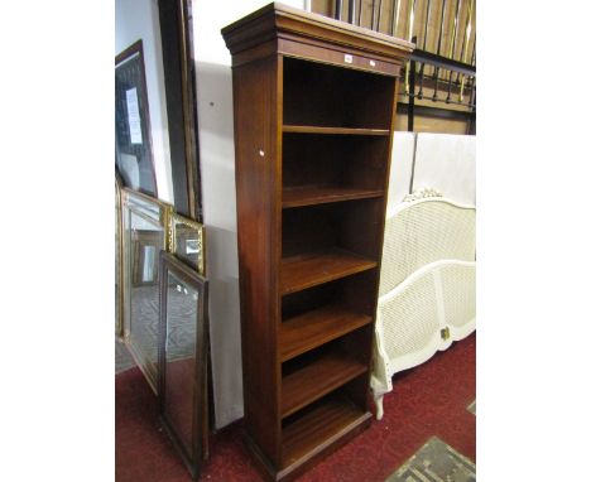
(1) distance camera the fixed wooden shelf at x=334, y=130
In m, please. Just the number.
Solution: 1.85
(2) what's the real distance the bookcase side panel at x=260, y=245 to the fixed wooden shelf at x=334, y=130
In m, please. Just the number.
Solution: 0.60
(3) Which of the dark picture frame at x=133, y=123 and the bookcase side panel at x=260, y=245 is at the front, depth-wise?
Solution: bookcase side panel
(4) Distance of the surface at x=345, y=399 from the lens? In m, please. Just the number.
Solution: 2.63
(5) Next: the surface at x=370, y=13 or the surface at x=200, y=179, which is closer to the camera?
Solution: surface at x=200, y=179
(6) What is the distance between the camera and the surface at x=393, y=56? In m, please. Just the number.
Solution: 1.92
